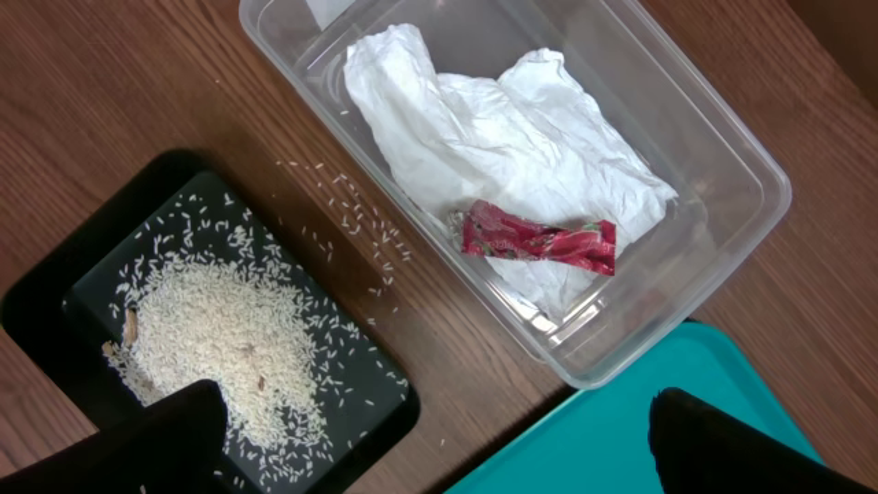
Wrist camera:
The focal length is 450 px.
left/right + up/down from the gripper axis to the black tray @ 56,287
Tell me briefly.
It's 30.2 cm to the left and 10.8 cm down.
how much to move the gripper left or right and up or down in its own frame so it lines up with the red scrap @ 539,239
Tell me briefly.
Move 7.6 cm to the right and 7.1 cm down.
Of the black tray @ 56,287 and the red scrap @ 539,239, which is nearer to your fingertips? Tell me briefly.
It would be the red scrap.
